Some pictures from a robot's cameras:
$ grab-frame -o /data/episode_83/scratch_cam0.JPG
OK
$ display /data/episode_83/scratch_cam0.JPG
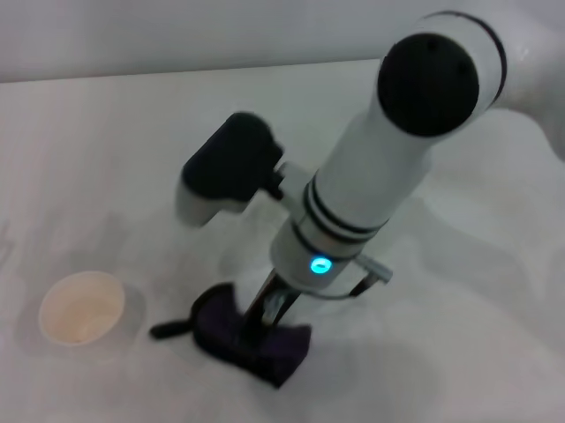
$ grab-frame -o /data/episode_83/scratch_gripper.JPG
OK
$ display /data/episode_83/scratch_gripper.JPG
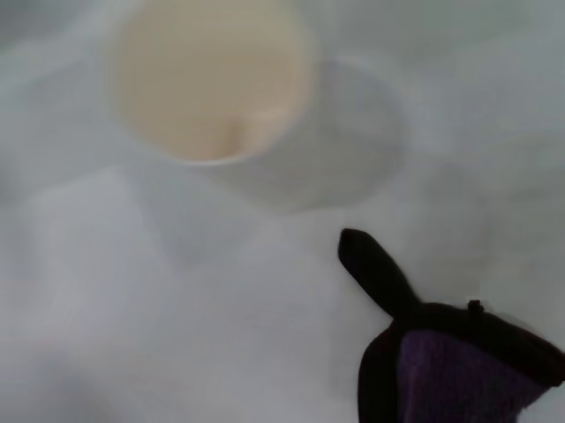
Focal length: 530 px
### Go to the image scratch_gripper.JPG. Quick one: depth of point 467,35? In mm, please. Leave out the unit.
211

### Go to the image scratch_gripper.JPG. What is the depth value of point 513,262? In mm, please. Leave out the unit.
198

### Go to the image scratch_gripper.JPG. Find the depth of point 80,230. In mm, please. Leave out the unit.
225

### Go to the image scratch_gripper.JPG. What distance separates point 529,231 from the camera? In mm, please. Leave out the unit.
198

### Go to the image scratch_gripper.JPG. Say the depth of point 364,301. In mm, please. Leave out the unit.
205

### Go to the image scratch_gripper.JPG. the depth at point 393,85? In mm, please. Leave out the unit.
212

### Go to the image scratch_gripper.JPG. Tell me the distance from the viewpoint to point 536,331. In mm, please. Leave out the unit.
193

